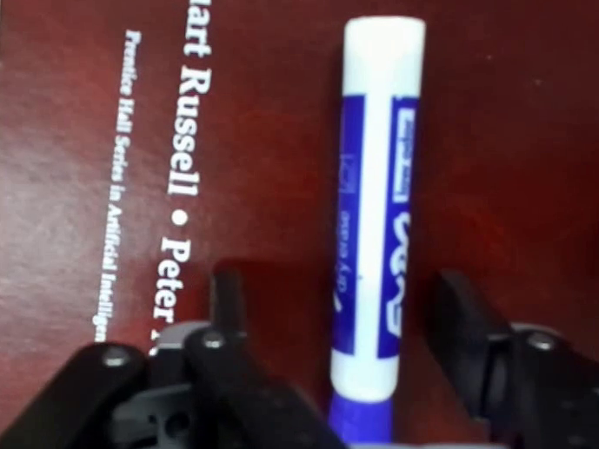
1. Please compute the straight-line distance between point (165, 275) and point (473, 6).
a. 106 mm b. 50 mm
a
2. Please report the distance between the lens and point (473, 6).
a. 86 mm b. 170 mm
b
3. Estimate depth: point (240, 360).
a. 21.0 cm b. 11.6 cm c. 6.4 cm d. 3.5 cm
b
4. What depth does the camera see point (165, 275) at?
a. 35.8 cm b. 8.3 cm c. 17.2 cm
c
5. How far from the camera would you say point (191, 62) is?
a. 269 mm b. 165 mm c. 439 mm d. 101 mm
b
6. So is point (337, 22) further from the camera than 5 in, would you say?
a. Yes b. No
a
